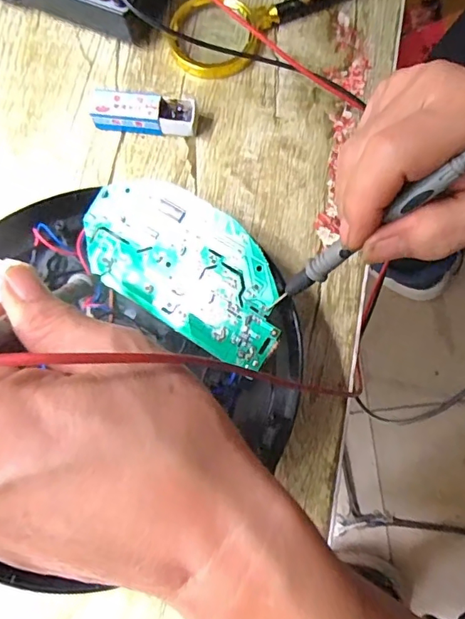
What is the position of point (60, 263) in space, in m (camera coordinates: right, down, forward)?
(-0.112, -0.031, 0.333)

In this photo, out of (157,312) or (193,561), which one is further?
(157,312)

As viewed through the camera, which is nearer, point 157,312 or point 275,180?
point 157,312

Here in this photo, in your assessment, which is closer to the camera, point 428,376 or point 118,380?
point 118,380

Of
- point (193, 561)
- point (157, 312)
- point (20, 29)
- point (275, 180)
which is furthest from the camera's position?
point (20, 29)

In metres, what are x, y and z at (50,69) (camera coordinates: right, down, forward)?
(-0.140, -0.185, 0.380)

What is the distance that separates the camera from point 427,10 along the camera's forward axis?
652mm

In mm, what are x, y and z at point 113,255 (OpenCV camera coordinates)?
(-73, -34, 311)

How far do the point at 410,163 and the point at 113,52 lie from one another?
0.286 metres

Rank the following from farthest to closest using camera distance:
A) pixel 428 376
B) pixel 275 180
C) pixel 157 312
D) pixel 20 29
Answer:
pixel 428 376, pixel 20 29, pixel 275 180, pixel 157 312

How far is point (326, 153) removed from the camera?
13.78 inches

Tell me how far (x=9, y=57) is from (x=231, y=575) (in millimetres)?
401

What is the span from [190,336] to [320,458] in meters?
0.113

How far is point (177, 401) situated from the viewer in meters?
0.170

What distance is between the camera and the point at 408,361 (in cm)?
78.4

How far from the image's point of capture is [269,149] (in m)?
0.354

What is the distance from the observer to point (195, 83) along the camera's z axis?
1.215 feet

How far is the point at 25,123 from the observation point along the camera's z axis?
0.373 m

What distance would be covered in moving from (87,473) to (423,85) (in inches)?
7.82

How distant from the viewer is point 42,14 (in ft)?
1.274

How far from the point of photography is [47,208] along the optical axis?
1.061 ft

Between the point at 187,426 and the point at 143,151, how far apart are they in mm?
254

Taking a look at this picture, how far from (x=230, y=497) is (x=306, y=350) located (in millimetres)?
176
